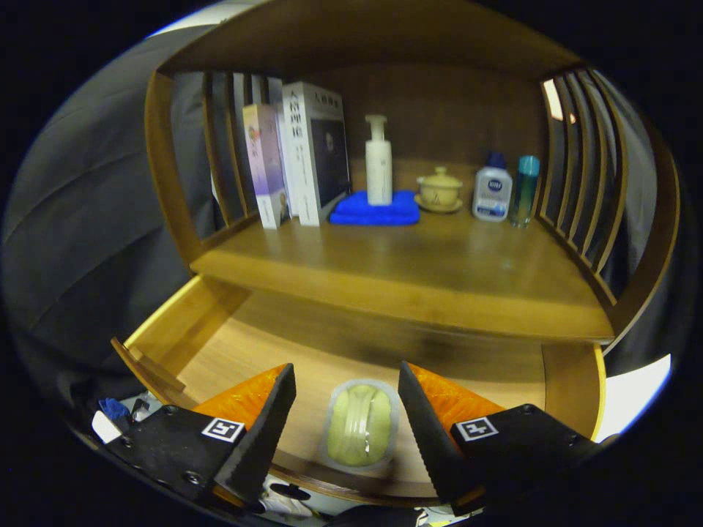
Query: depth of the countertop located at 419,271
Reply in plain English.
Result: Measured from the camera, the countertop located at 419,271 is 24.0 centimetres away.
Query: camera to the teal tube located at 525,189 distance pls
Reply in plain English.
Result: The estimated depth of the teal tube located at 525,189 from the camera is 29.7 centimetres.
Query: So how far is the teal tube located at 525,189 from the blue cloth located at 375,212? Reply in plain English.
Result: Measured point to point, the teal tube located at 525,189 and the blue cloth located at 375,212 are 25.9 centimetres apart.
Query: i need the depth for the wooden drawer located at 199,329
Reply in plain English.
Result: The distance from the camera to the wooden drawer located at 199,329 is 28.3 centimetres.
